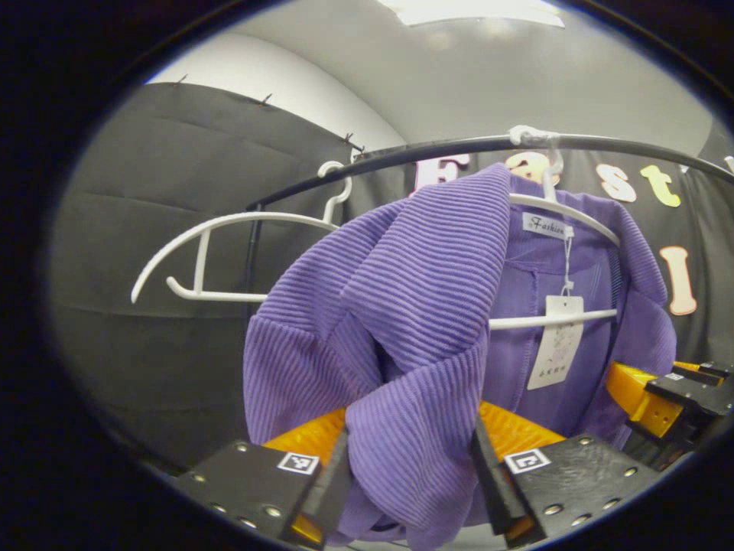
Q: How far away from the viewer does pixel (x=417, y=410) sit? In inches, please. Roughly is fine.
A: 3in
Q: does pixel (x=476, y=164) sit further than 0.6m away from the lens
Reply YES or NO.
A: YES
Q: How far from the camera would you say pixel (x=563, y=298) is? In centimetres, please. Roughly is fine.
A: 15cm
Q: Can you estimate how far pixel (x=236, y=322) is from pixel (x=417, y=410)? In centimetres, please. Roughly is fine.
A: 91cm
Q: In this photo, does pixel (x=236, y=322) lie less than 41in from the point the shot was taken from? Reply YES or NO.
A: YES
